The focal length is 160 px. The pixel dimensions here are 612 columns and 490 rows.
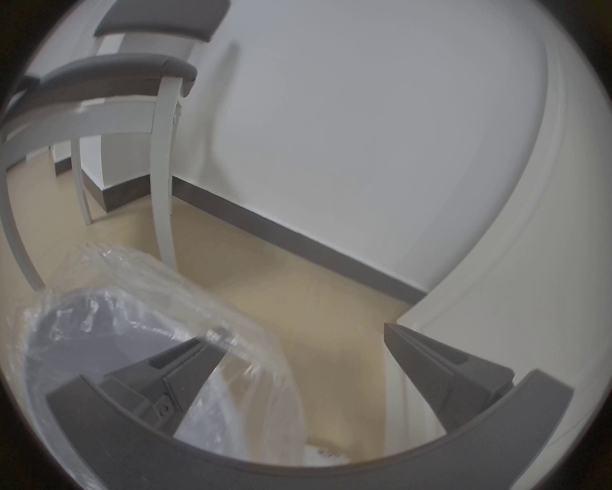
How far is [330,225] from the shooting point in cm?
53.8

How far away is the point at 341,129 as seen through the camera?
1.270ft

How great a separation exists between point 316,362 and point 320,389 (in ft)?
0.21

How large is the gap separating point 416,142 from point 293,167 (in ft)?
1.20

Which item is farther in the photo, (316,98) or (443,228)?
(443,228)

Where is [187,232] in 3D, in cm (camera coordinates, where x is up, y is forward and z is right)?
(4.7, 49.1, -40.6)

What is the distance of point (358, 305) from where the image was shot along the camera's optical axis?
530 mm

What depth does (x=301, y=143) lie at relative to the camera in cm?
42.8

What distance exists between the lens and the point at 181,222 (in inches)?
20.08

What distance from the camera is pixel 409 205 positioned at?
0.45 m

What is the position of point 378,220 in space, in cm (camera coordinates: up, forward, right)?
(8.0, 49.5, 23.3)

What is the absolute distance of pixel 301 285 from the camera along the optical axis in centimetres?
51.6

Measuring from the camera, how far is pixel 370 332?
45.3 cm

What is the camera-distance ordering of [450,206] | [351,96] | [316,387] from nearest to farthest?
[316,387] → [351,96] → [450,206]

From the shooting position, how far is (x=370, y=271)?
1.927 feet

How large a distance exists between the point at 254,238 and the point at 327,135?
0.43m

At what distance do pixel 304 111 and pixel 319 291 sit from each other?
0.54 m

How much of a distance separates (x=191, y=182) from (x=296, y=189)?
442mm

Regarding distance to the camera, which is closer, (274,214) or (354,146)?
(354,146)

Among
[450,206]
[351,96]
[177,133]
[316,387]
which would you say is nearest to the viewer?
[316,387]

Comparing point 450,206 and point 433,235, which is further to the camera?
point 433,235

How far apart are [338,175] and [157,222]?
0.45 m

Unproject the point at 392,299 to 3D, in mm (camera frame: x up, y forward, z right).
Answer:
(-223, 615, 358)
